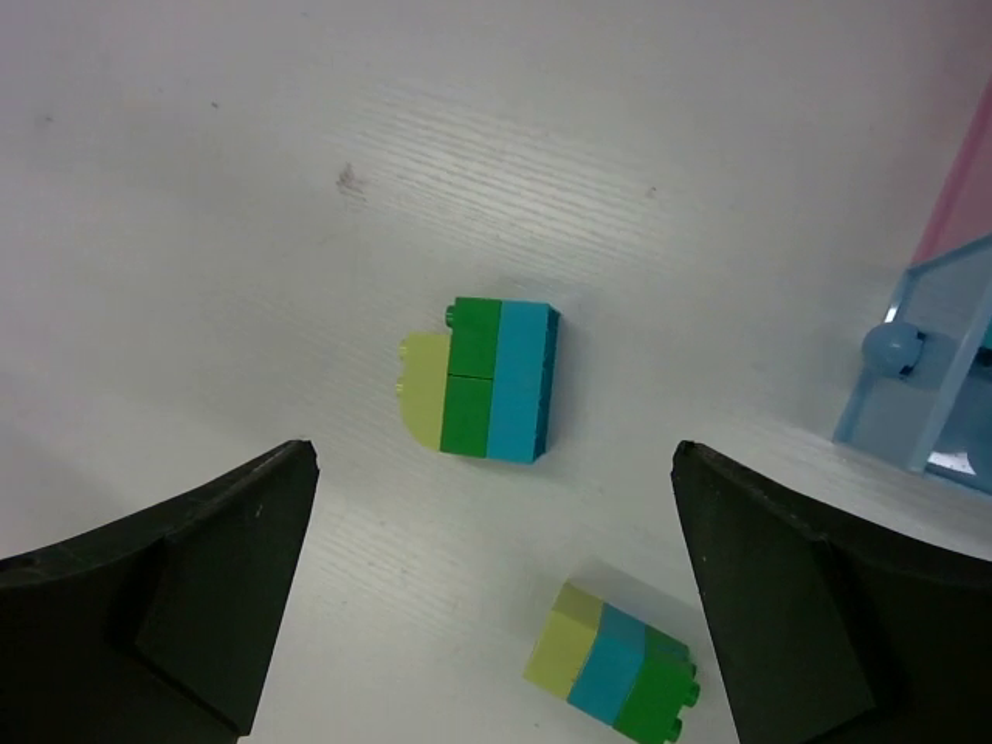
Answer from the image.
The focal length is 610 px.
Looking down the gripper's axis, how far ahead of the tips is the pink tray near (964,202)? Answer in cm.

About 10.5 cm.

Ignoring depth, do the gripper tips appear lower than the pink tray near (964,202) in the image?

Yes.

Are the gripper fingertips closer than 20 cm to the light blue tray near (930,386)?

Yes.

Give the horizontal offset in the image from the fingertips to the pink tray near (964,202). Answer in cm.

16.8 cm to the right.

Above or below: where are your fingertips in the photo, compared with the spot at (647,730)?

Above.

